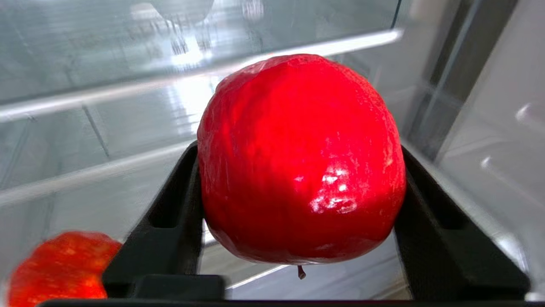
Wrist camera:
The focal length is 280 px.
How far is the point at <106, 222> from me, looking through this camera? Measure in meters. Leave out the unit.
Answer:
0.322
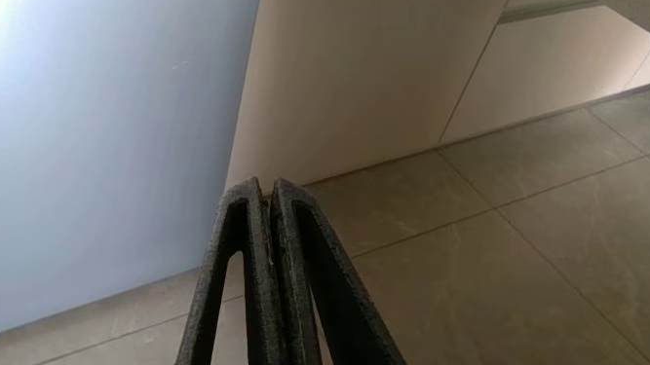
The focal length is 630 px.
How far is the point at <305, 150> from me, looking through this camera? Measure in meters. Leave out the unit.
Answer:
1.310
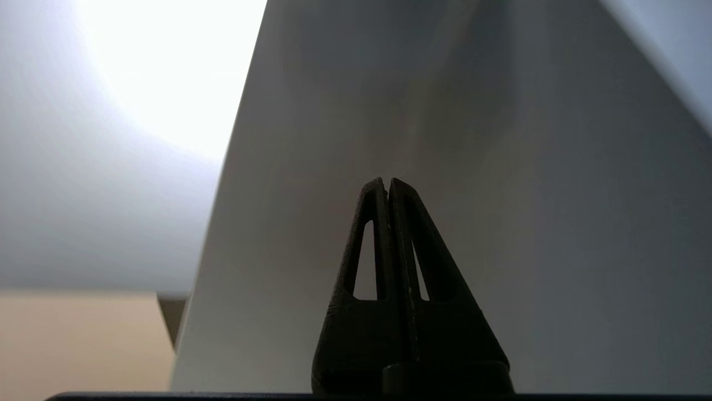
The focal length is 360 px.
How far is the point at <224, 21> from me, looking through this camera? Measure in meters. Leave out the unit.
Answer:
0.489
